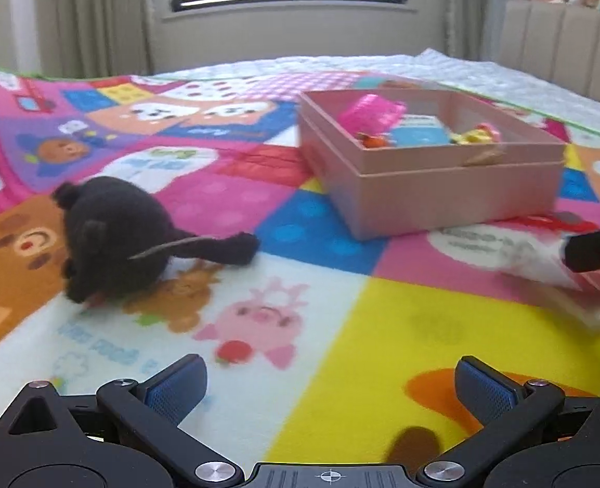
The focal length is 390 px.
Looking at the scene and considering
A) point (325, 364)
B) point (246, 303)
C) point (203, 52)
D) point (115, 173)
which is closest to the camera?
point (325, 364)

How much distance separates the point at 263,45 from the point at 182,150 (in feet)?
5.916

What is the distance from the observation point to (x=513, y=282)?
0.214m

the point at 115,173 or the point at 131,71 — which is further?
the point at 131,71

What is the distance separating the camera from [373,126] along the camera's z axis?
358mm

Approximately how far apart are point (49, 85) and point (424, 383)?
754 millimetres

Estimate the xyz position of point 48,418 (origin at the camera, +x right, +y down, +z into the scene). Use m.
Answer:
(-0.064, 0.042, 0.075)

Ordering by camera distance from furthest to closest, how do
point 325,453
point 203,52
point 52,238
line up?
point 203,52 → point 52,238 → point 325,453

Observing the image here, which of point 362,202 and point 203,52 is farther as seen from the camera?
point 203,52

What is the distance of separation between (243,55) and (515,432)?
2.212 meters

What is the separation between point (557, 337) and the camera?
170 millimetres

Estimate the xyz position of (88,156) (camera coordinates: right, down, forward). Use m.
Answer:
(-0.287, -0.120, 0.464)

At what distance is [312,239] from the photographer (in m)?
0.272

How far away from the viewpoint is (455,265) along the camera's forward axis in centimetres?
23.5

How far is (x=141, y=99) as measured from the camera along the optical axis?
27.45 inches

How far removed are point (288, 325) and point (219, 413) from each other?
0.206ft

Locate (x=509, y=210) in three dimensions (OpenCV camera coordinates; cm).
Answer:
(16.9, -2.9, 28.2)

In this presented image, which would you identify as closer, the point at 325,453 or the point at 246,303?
the point at 325,453

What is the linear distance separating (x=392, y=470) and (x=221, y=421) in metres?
0.106

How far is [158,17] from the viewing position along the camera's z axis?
1.723 m

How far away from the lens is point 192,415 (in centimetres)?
14.9

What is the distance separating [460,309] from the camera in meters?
0.198

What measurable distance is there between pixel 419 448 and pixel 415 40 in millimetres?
2445
